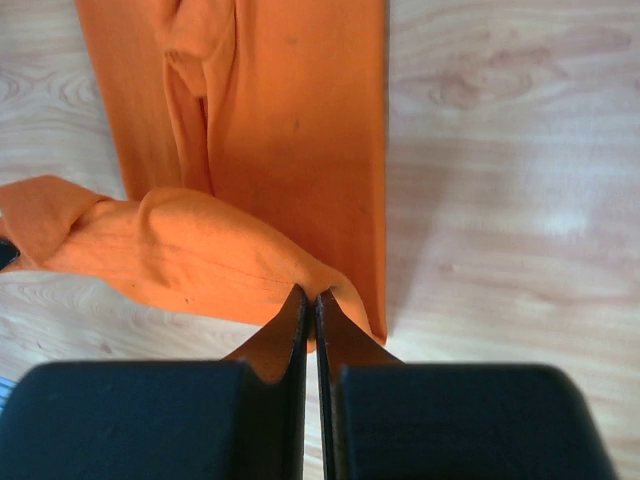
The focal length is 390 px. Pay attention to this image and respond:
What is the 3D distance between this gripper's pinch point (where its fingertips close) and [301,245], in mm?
104

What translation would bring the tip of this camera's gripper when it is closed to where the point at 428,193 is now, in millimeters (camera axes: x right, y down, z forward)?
(64, -45, 68)

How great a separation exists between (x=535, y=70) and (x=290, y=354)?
0.579 ft

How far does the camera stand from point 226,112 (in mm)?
236

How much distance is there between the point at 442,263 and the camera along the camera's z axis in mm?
230

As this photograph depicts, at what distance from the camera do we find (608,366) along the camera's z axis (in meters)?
0.214

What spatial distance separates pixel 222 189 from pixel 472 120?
158 mm

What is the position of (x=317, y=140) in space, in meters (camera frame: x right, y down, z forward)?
(0.001, -0.057, 0.225)

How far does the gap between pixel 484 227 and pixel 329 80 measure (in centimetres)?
11.7

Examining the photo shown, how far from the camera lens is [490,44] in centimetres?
18.0

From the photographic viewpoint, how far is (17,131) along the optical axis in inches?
13.30

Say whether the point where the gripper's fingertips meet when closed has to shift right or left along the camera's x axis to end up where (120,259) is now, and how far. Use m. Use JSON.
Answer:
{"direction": "left", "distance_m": 0.099}

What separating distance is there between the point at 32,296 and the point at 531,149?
50.9 cm

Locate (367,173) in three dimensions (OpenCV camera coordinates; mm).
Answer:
(30, -37, 221)

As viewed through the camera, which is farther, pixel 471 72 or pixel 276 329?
pixel 471 72

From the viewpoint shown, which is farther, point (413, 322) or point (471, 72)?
point (413, 322)

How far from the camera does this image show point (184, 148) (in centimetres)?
25.0

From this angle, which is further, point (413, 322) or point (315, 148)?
point (413, 322)

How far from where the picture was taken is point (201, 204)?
0.173 metres

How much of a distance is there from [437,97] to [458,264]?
94mm

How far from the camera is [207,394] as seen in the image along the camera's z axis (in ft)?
0.108

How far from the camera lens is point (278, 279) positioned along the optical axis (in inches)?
6.25

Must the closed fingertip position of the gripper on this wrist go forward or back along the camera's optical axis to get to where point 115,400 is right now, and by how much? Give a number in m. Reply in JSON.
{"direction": "back", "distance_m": 0.117}

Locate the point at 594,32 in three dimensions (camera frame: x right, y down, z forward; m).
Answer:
(0.119, -0.088, 0.164)

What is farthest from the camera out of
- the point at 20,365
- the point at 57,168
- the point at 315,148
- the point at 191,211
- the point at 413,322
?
the point at 20,365

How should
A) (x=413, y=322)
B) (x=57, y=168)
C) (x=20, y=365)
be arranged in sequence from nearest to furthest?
(x=413, y=322), (x=57, y=168), (x=20, y=365)

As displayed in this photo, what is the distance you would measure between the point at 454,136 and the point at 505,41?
0.048 metres
